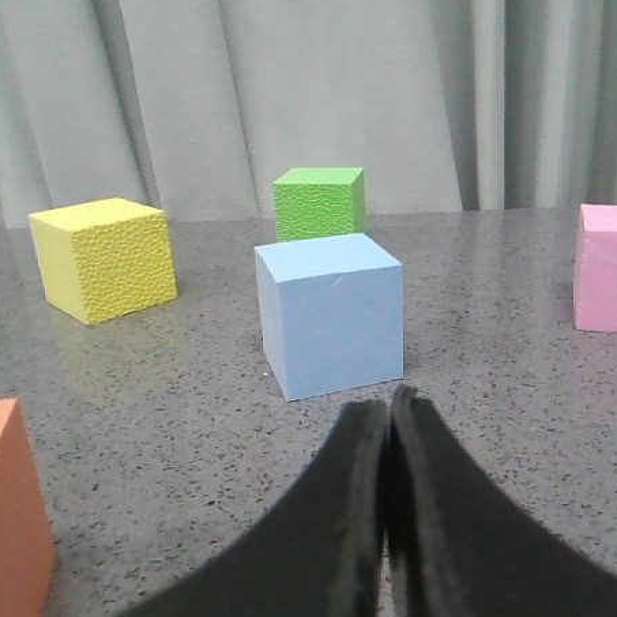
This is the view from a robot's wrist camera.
If I tell you to grab whichever is farther left in the image, which do you take, the bright green cube located at [320, 199] or the grainy yellow cube located at [105, 260]?
1) the bright green cube
2) the grainy yellow cube
-> 2
Suppose something hits the bright green cube located at [320, 199] on the side next to the grainy yellow cube located at [105, 260]. Does the bright green cube located at [320, 199] move left or right in the image?
1) left
2) right
-> 2
Suppose the photo is turned upside down. Does the bright green cube located at [320, 199] end up nearer the top than the smooth orange cube located at [2, 550]?
1) no
2) yes
-> 1
Pushing the smooth orange cube located at [2, 550] leftward: does that bring it nearer the image centre?
1) no
2) yes
-> 1
